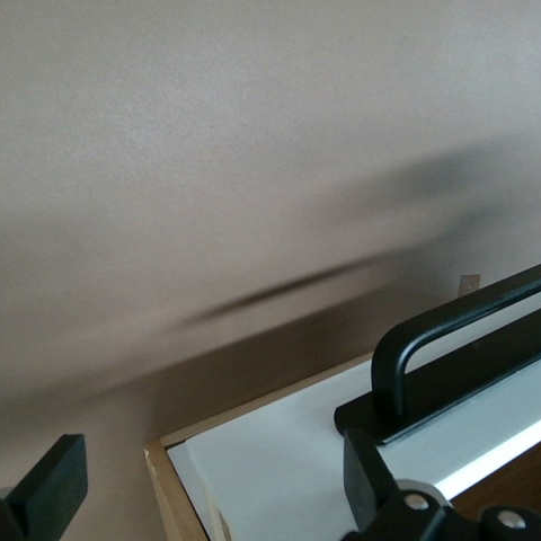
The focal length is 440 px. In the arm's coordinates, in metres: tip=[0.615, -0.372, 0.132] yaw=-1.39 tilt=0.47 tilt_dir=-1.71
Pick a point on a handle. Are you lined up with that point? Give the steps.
Handle: pixel (429, 326)
Spot straight below the gripper: (137, 328)
Error right in the picture ≈ 0.121 m
Error up in the picture ≈ 0.021 m
Picture right, in the arm's axes = (cos(yaw), sin(yaw)) = (cos(-1.39), sin(-1.39)) = (0.180, -0.984)
Picture up, in the arm's axes = (-sin(yaw), cos(yaw)) = (0.984, 0.180)
Move = error right × picture right + error up × picture up = 0.121 × (0.180, -0.984) + 0.021 × (0.984, 0.180) = (0.042, -0.115) m
New position = tip + move = (0.615, -0.372) + (0.042, -0.115) = (0.657, -0.487) m
Distance to move = √(0.042² + (-0.115)²) = 0.122 m
Lined up (within 0.02 m)? 0.122 ≥ 0.02, so no
